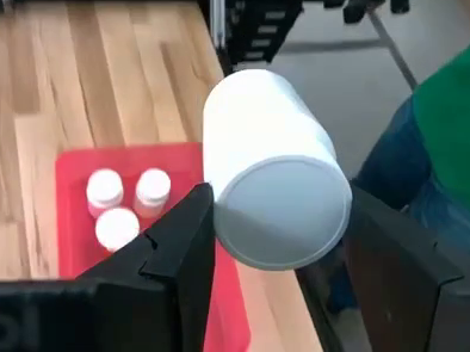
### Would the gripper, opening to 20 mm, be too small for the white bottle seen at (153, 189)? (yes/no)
Yes.

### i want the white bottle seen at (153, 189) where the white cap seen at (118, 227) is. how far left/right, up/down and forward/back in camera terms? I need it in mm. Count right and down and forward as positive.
-31, 38, -32

